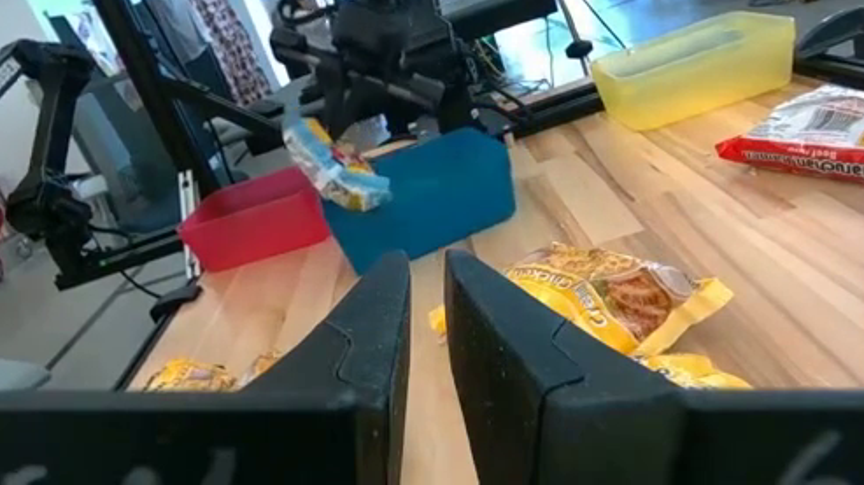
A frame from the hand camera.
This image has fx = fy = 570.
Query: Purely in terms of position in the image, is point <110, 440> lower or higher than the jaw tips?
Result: Lower
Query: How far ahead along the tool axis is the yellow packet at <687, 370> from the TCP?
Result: 0.123 meters
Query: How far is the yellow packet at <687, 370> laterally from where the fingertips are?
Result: Right: 0.136 meters
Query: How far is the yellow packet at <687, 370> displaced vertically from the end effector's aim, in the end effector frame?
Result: Down: 0.125 meters
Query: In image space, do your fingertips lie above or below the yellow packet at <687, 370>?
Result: Above
